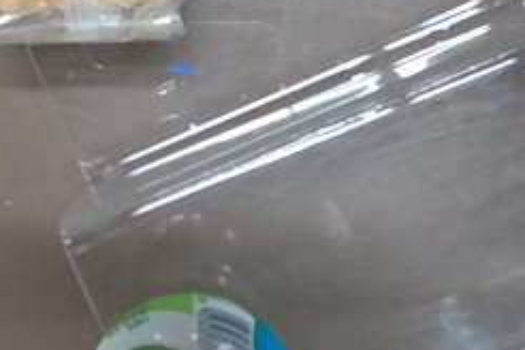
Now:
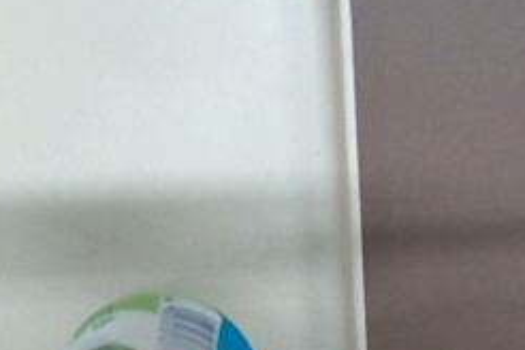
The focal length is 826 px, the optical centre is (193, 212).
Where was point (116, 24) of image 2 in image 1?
out of view
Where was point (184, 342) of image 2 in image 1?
moved
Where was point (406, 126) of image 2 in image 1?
out of view
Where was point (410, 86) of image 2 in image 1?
out of view
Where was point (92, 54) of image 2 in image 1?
out of view
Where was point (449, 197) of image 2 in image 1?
out of view
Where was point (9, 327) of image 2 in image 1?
out of view
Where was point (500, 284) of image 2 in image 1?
out of view
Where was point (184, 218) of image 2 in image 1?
out of view
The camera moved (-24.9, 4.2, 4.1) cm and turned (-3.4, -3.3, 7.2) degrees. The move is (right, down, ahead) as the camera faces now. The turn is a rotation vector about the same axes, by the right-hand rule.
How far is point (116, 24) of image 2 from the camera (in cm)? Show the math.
Same point in image 1: out of view, so can't triangulate
Depth ~ 26.3 cm
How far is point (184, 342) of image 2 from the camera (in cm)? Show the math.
Same point in image 1: it moved, so can't triangulate
Depth ~ 18.0 cm
